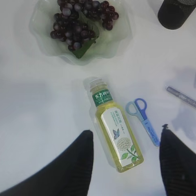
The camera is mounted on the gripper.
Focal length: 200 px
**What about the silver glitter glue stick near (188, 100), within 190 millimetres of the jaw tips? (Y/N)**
N

